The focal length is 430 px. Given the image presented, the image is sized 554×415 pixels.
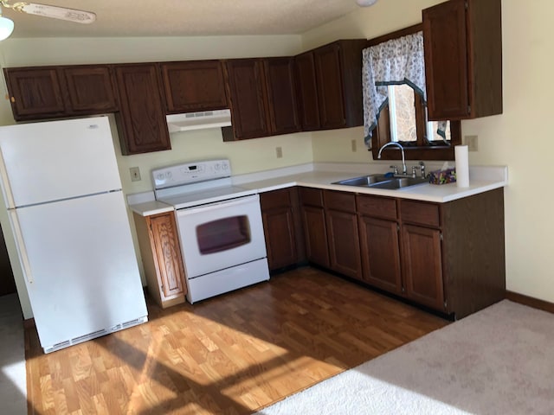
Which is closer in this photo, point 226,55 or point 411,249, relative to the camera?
point 411,249

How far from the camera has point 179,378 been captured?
8.76ft

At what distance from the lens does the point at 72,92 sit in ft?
11.3

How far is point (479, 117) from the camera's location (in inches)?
110

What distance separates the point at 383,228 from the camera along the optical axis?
130 inches

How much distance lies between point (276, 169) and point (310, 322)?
79.6 inches

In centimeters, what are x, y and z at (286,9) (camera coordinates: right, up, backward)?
(8, 164, -353)

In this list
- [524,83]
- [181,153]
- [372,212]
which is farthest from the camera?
[181,153]

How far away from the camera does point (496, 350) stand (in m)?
2.54

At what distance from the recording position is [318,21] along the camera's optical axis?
161 inches

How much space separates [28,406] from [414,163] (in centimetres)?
326

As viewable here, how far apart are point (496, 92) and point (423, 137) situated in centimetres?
73

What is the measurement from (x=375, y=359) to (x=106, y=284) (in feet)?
6.93

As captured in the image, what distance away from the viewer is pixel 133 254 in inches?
136

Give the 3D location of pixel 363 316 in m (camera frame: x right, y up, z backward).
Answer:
(0.64, -0.81, -3.18)

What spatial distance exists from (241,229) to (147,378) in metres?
1.60

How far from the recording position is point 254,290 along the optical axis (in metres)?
3.95

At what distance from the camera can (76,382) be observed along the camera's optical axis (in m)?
2.78

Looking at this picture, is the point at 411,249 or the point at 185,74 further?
the point at 185,74

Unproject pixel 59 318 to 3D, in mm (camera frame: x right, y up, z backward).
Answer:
(-1650, -843, -3238)

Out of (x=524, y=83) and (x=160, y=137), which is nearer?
(x=524, y=83)

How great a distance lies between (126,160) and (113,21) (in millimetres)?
1200

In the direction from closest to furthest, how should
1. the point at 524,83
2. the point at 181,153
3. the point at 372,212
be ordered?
1. the point at 524,83
2. the point at 372,212
3. the point at 181,153
